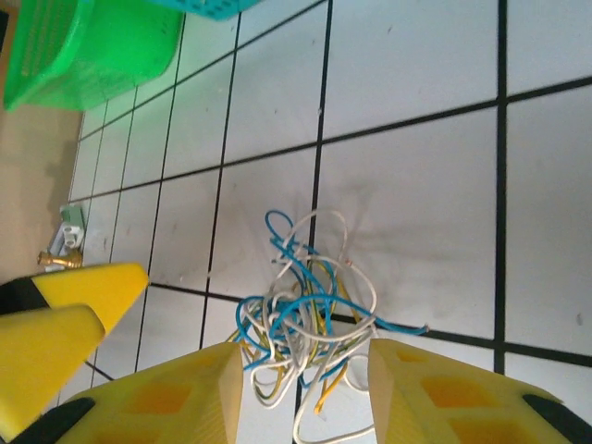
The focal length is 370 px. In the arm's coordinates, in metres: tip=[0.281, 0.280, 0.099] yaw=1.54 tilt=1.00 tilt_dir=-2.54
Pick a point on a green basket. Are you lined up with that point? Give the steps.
Green basket: pixel (80, 53)
Spot straight below the gripper: (442, 347)
Offset right in the picture ~ -0.247 m
Offset up in the picture ~ 0.244 m
Picture right, in the arm's axes = (cos(yaw), sin(yaw)) = (cos(1.54), sin(1.54)) = (0.031, 1.000)
Picture up, in the arm's axes = (-sin(yaw), cos(yaw)) = (-1.000, 0.031)
Move = offset right * picture right + offset up * picture up = -0.247 * (0.031, 1.000) + 0.244 * (-1.000, 0.031) = (-0.252, -0.239) m
Target = tip + move = (0.281, 0.280) + (-0.252, -0.239) = (0.029, 0.041) m
Length of the move = sqrt((-0.252)**2 + (-0.239)**2) = 0.347 m
Lined up (within 0.02 m)? 0.347 >= 0.02, so no
